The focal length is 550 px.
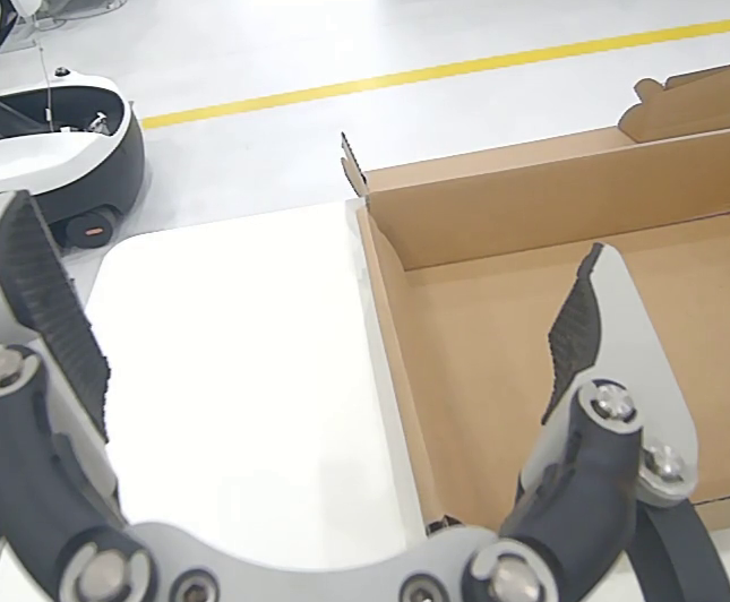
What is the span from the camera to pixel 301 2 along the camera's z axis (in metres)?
2.516

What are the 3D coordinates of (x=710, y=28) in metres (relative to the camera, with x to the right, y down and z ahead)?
(1.289, -1.003, 1.975)

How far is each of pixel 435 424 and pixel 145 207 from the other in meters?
1.558

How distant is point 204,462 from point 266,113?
5.780 feet

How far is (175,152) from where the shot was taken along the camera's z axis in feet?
5.889

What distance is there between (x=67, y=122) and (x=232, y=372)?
1465 mm

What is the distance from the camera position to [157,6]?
2.735m

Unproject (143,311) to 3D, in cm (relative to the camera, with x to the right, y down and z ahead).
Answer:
(-17.5, 1.0, 41.8)

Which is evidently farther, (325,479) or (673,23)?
(673,23)

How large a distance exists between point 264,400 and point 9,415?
0.960ft

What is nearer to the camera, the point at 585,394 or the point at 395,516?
the point at 585,394

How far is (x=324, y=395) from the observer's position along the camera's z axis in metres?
0.363

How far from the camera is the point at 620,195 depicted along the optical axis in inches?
15.77

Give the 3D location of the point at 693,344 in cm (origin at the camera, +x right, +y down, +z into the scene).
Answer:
(19.6, 2.5, 34.9)

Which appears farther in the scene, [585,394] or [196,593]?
[585,394]

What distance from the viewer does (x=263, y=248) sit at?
45.1 cm

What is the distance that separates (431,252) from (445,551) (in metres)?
0.348

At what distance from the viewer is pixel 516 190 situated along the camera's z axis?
0.392 m

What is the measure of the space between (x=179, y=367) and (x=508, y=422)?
220 mm

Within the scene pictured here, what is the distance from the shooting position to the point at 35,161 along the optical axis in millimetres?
1262

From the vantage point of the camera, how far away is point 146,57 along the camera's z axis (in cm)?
232.7

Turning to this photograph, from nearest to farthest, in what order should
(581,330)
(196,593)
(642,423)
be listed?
(196,593) < (642,423) < (581,330)

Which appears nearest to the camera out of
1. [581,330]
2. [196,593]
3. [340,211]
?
[196,593]
